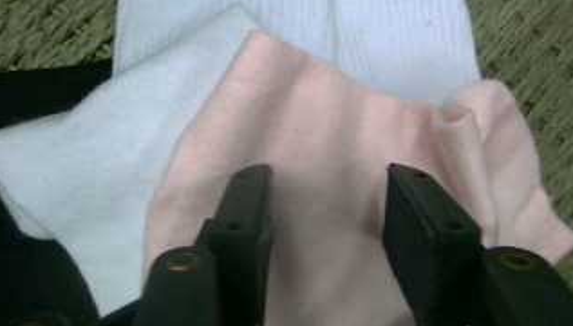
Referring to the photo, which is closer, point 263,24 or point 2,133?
point 2,133

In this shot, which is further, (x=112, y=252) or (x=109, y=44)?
(x=109, y=44)

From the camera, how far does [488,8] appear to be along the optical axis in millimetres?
150

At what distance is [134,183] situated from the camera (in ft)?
0.347

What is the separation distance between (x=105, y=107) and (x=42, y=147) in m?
0.019

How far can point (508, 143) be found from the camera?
13.0cm

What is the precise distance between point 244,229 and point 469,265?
0.133 feet

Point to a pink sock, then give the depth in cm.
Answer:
(333, 133), 10.5 cm

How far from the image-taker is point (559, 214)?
5.67 inches

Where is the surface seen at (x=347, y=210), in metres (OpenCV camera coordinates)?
(0.016, 0.012, 0.101)

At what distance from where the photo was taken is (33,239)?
11.2cm

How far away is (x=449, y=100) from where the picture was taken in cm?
11.4

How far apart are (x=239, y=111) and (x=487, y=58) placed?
10.5 centimetres

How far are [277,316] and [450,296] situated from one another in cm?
4.2

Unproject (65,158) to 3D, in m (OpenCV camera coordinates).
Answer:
(-0.058, -0.001, 0.104)

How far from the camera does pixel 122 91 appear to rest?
0.105 meters

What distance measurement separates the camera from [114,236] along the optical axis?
0.106 m
